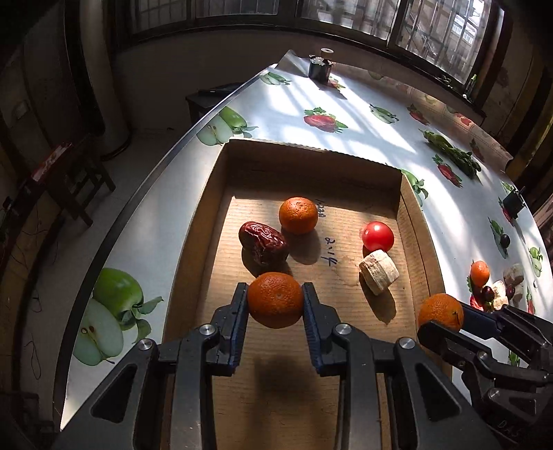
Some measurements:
For horizontal centring in the image, the red tomato at (377, 236) has to move to the left.
For the red tomato at (377, 236) to get to the dark date, it must be dragged across the image to the left.
